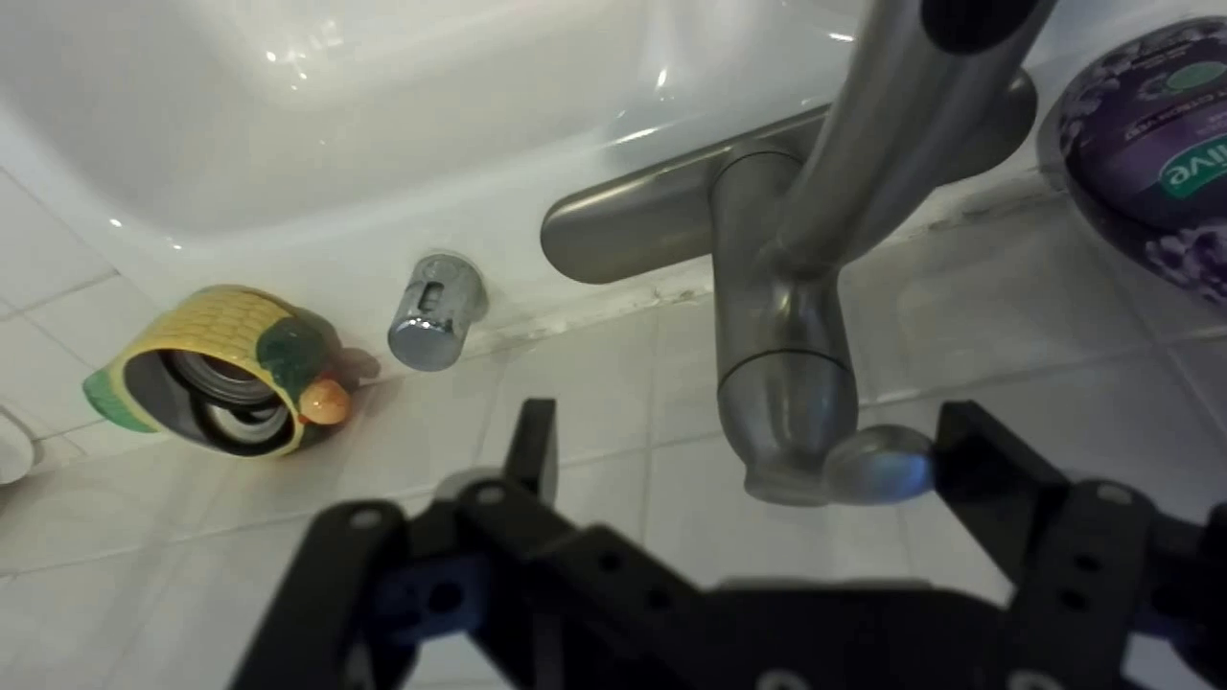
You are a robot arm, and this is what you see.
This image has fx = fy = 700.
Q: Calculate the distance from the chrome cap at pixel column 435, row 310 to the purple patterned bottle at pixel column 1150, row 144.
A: Approximately 33.1 cm
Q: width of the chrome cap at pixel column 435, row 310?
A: Approximately 4.1 cm
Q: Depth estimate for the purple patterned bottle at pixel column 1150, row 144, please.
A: Approximately 26.9 cm
